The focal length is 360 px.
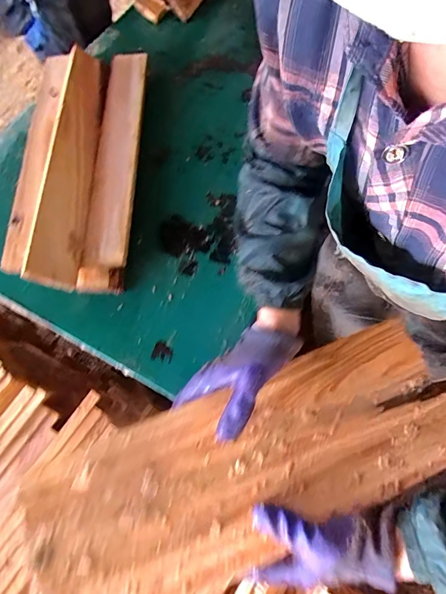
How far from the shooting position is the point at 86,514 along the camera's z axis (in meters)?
0.371

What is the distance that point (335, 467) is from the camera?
1.278 feet

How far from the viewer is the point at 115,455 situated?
15.49 inches

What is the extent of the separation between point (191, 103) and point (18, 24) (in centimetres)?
55.5

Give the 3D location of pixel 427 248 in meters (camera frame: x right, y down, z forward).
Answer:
(0.148, -0.035, 0.260)

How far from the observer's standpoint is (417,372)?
428mm

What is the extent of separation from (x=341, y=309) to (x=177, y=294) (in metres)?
0.354

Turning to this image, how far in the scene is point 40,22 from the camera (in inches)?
35.77

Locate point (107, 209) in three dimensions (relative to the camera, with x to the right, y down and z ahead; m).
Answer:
(-0.197, -0.151, 0.617)

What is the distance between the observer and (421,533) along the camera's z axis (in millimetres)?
320

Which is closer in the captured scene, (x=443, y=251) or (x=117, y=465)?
(x=443, y=251)

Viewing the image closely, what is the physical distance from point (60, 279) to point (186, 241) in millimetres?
212

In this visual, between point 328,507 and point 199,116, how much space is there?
0.710m

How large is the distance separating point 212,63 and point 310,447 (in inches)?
32.47

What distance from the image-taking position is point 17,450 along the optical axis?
1.975 feet

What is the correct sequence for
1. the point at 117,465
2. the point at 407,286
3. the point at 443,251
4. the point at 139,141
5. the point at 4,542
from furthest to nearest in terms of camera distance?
the point at 139,141
the point at 4,542
the point at 117,465
the point at 407,286
the point at 443,251

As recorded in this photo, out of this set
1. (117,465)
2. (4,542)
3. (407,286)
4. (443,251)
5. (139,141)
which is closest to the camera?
(443,251)

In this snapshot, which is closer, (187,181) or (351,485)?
(351,485)

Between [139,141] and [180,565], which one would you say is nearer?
[180,565]

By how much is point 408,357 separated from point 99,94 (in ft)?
2.393

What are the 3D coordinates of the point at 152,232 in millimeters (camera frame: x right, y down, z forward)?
(-126, -115, 640)

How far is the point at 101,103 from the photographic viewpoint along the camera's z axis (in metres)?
0.716

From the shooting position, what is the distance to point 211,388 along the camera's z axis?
0.404 metres
